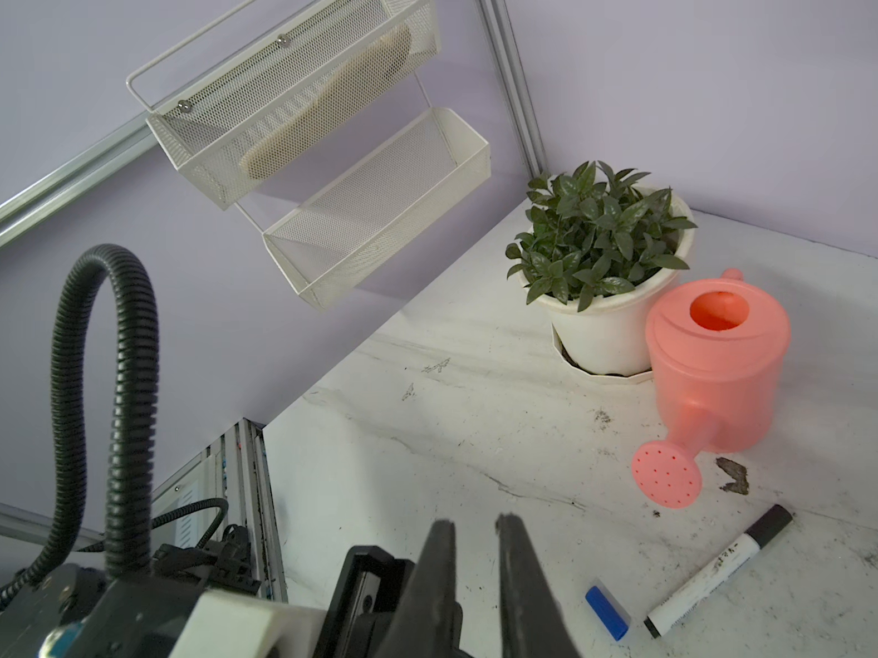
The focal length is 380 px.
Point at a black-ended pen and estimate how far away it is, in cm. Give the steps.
Pixel: (775, 520)
Opposite edges: (649, 630), (785, 509)
Size in the image = sqrt((785 - 649)**2 + (630 - 509)**2) = 182 px
Actual size ~ 13.7 cm
Depth = focal length * actual size / size in the image = 380 * 13.7 / 182 = 28.6 cm
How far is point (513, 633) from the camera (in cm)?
6.3
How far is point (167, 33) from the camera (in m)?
0.427
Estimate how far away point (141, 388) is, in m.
0.102
